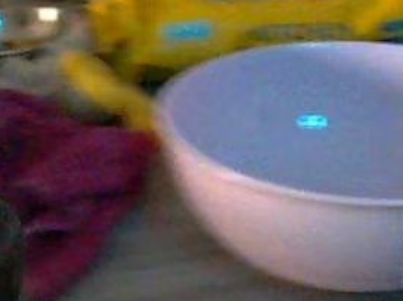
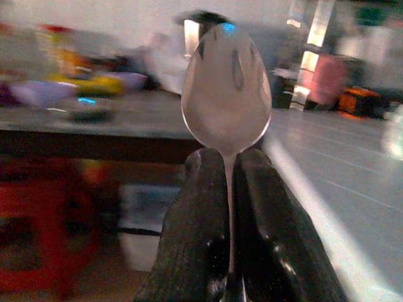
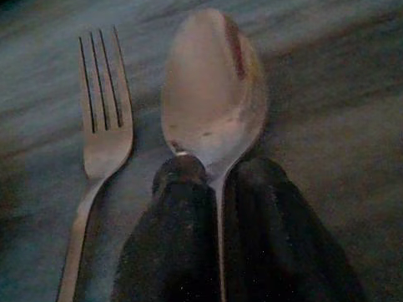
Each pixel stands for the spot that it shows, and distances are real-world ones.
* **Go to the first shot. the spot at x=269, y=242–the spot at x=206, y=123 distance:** 3 inches
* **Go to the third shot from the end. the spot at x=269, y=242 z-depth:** 7 inches
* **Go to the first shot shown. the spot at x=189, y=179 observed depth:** 7 inches
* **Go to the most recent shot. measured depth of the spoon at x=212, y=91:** 5 inches
